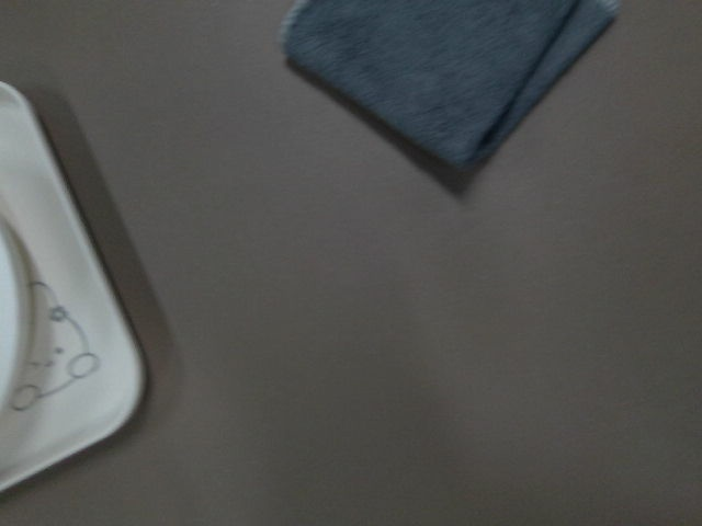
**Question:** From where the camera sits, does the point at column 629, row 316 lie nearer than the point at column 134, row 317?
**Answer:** yes

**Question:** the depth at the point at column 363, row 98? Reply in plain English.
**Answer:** The distance from the camera to the point at column 363, row 98 comes out to 264 millimetres.

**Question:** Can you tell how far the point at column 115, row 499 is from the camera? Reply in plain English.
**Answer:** In this image, the depth of the point at column 115, row 499 is roughly 282 millimetres.

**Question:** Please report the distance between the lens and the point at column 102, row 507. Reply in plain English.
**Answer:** Along the camera's viewing axis, the point at column 102, row 507 is 283 millimetres out.

